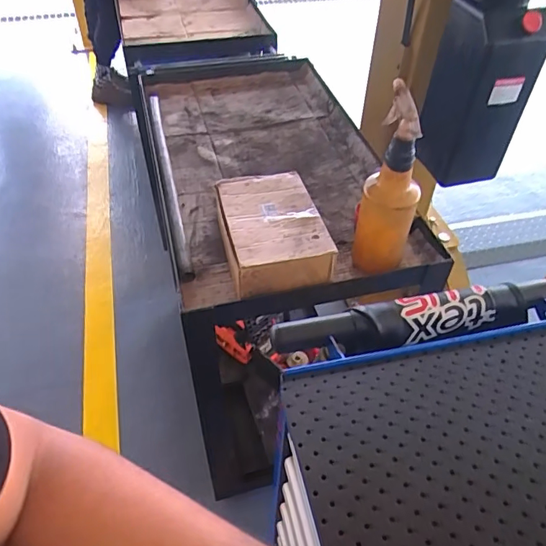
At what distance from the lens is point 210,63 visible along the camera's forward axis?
1.35 metres

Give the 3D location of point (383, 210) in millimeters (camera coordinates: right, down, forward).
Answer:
(169, -96, 756)

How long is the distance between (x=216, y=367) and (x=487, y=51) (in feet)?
3.68

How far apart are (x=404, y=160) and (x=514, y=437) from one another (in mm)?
392

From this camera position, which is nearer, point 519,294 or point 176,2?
point 519,294

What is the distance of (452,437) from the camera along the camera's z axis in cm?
46.3

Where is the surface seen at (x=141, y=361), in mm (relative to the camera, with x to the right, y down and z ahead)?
(-543, 364, 2033)

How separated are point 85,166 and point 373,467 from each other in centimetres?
239.7

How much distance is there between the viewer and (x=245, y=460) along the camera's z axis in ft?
4.84

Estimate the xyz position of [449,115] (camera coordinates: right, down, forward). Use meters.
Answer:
(0.427, -0.380, 1.193)

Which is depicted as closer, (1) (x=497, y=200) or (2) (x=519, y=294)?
(2) (x=519, y=294)

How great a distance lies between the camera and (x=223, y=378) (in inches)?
61.78

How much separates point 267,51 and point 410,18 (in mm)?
412

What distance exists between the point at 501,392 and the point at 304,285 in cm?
35.7

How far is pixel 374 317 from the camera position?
618 millimetres

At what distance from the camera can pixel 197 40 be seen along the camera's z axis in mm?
1581

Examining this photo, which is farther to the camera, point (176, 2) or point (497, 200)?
point (497, 200)

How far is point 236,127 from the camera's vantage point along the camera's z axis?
1169mm

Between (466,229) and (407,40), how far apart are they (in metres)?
1.09

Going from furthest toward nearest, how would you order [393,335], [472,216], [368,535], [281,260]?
[472,216] → [281,260] → [393,335] → [368,535]

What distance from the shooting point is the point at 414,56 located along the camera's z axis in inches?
51.25

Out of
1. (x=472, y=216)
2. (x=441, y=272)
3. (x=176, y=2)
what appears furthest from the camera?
(x=472, y=216)

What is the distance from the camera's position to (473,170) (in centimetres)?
127.0
